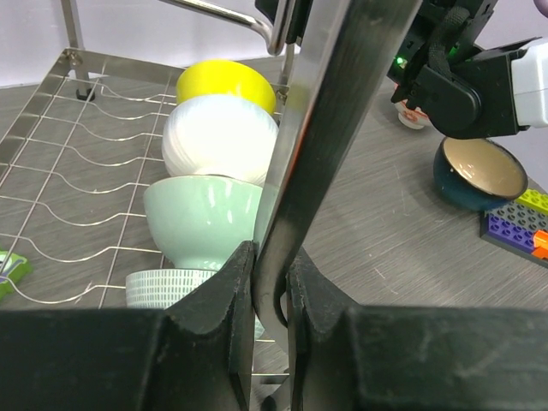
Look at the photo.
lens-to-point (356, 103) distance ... 6.6 cm.
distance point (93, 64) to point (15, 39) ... 9.2 cm.
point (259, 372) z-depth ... 33.0 cm.
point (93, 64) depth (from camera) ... 51.4 cm.
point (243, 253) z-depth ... 12.6 cm.
